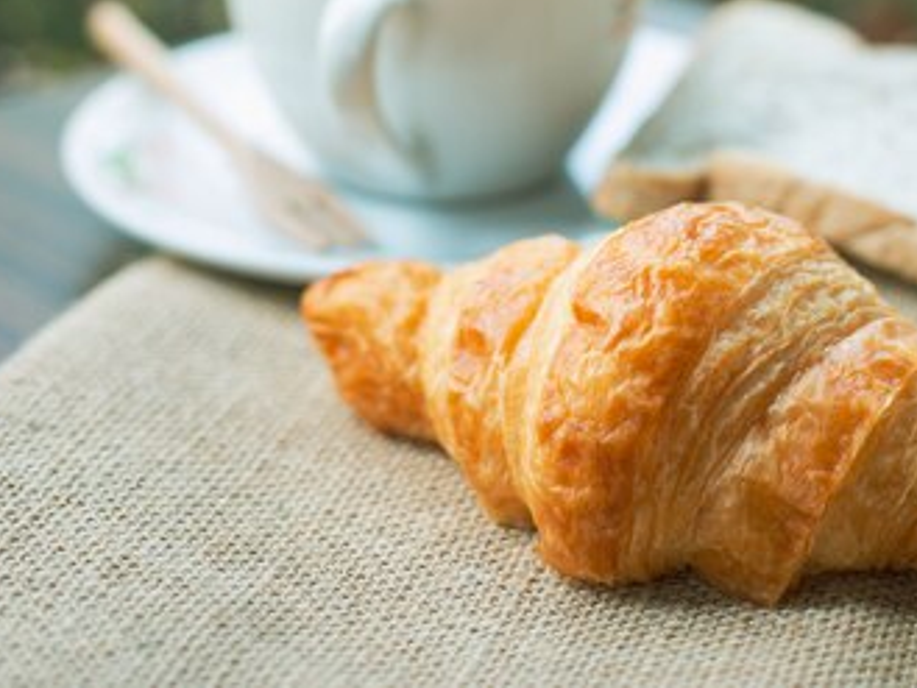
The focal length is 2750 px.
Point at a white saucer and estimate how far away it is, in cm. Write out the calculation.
Position in the image: (221, 218)
Edges: (65, 174), (611, 157)
Size in the image = √((611 − 65)² + (174 − 157)²) = 546 px
Physical size ≈ 12.4 cm
Depth = focal length × physical size ÷ size in the image = 2750 × 12.4 ÷ 546 = 62.5 cm
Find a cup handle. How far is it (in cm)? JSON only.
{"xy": [360, 62], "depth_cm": 57.7}
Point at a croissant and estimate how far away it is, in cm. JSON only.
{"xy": [728, 413], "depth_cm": 47.1}
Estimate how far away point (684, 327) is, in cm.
46.8
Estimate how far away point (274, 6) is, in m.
0.596
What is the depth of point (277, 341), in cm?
55.8
